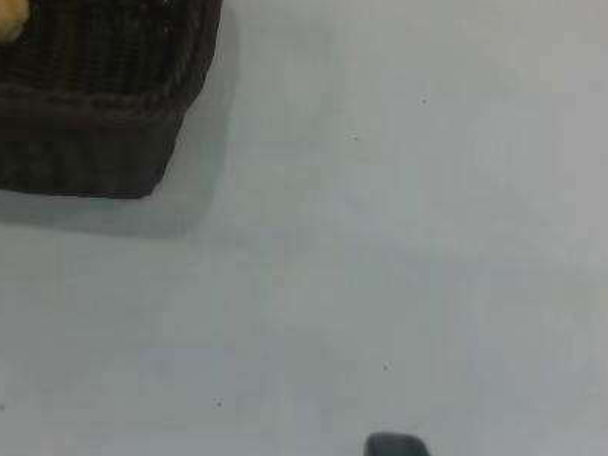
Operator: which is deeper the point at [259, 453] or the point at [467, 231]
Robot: point at [467, 231]
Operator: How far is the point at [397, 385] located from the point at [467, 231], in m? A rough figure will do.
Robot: 0.11
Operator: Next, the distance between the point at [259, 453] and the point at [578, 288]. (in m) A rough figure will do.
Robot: 0.20
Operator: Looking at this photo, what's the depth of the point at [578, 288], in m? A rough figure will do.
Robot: 0.52
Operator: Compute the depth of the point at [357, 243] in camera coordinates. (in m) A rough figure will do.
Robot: 0.52
